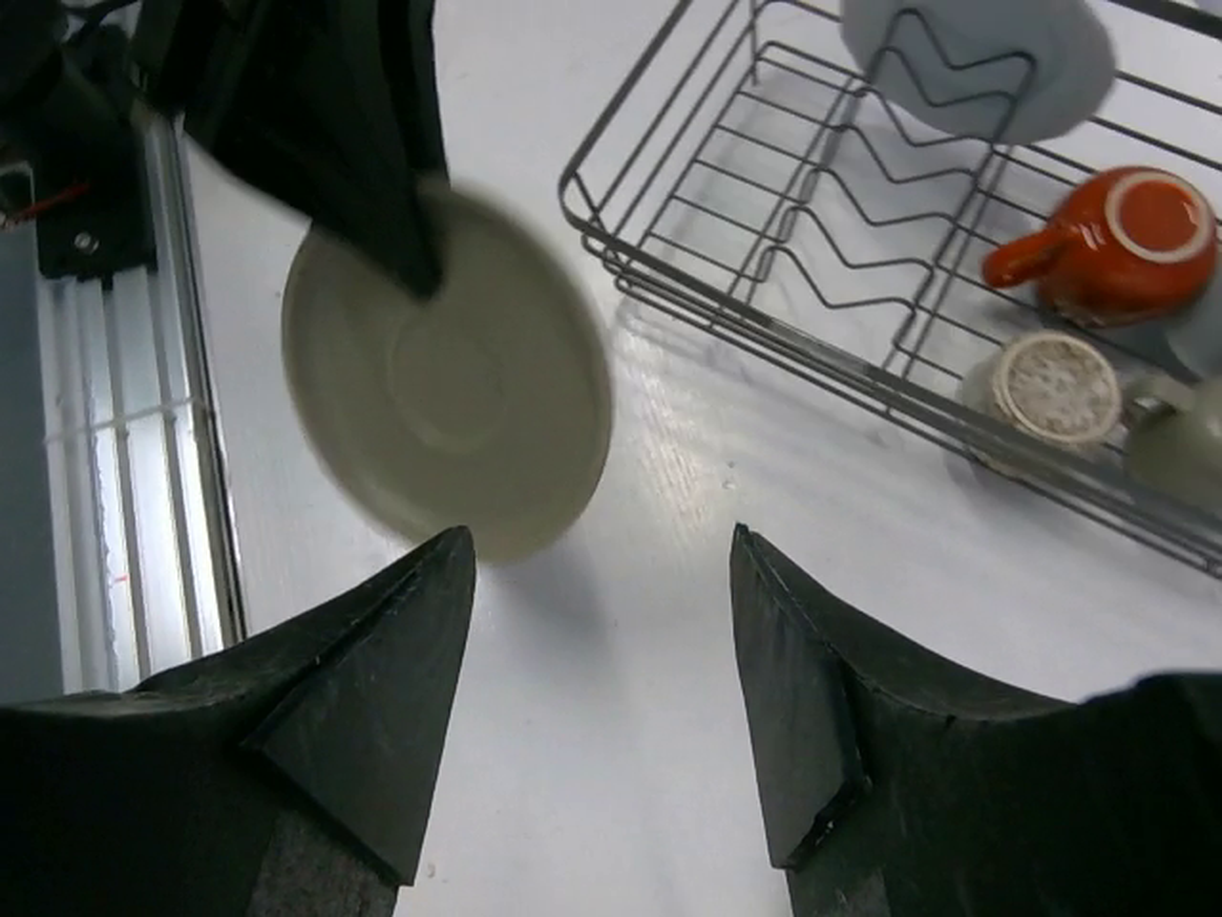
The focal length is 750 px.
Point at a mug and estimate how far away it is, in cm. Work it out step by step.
Pixel: (1127, 249)
Edges: (1065, 201), (1154, 318)
Apparent size = sqrt((1154 - 1065)^2 + (318 - 201)^2) = 147 px
Real size ≈ 7.7 cm
Depth = focal length * real size / apparent size = 750 * 7.7 / 147 = 39.3 cm
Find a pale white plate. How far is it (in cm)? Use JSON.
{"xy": [455, 409], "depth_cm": 28.5}
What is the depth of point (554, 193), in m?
0.488
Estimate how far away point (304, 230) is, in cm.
49.0
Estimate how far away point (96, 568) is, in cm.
42.6
